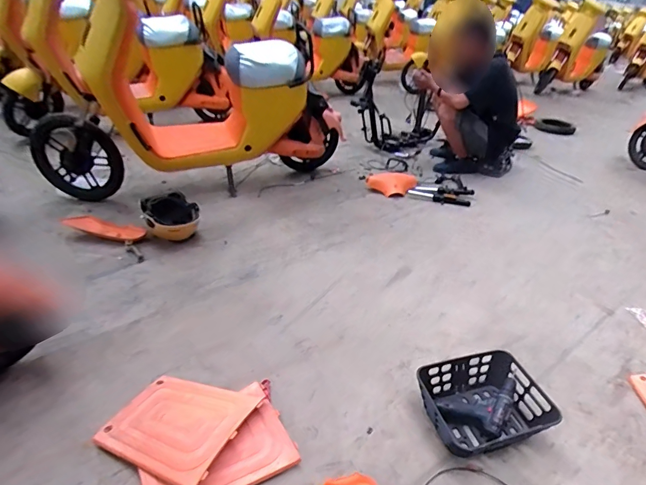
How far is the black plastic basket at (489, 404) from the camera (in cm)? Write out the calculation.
Endpoints: (429, 420), (543, 390)
Physical size ≈ 32.4 cm
Size in pixels = √((543 - 429)² + (420 - 390)²) = 118 px
Focal length ≈ 400 px
Distance from the camera = focal length · physical size / size in pixels = 400 · 32.4 / 118 = 109.8 cm
